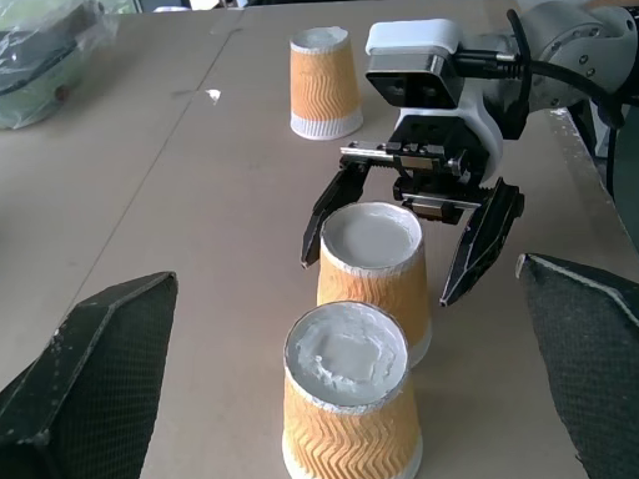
Which object lies further away from the lens, the spot at pixel (408, 311) or the spot at pixel (248, 218)?
spot at pixel (248, 218)
Which object lies further away from the lens, the spot at pixel (610, 401) or the spot at pixel (544, 276)?
spot at pixel (544, 276)
Which object lies further away from the lens, the spot at pixel (116, 84) or the spot at pixel (115, 296)?
spot at pixel (116, 84)
please estimate depth for the spot at pixel (31, 127)
Report lengths in mm.
528
